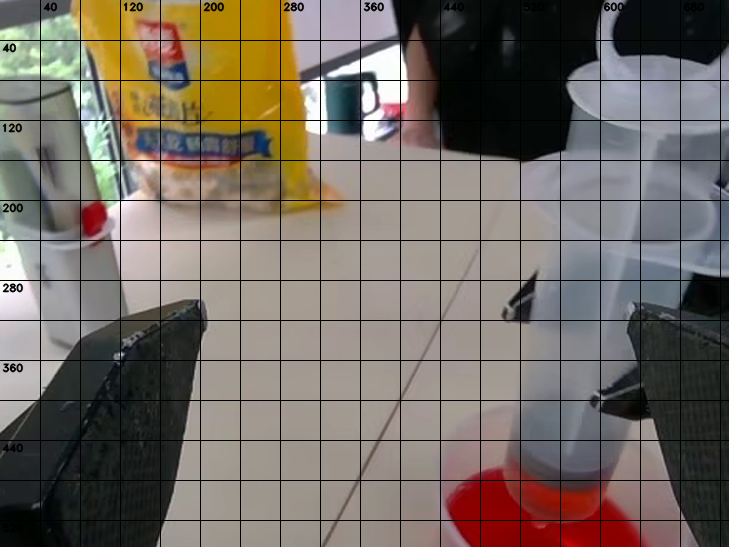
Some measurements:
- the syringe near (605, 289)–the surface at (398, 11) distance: 111.0 cm
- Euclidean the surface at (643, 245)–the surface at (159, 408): 11.3 cm
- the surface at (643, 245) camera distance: 14.2 cm
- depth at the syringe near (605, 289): 15.1 cm
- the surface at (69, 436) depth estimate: 6.2 cm
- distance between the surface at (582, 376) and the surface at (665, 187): 5.8 cm
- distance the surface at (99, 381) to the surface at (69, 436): 0.8 cm
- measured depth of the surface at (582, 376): 17.1 cm
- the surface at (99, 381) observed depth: 6.9 cm
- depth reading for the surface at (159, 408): 8.0 cm
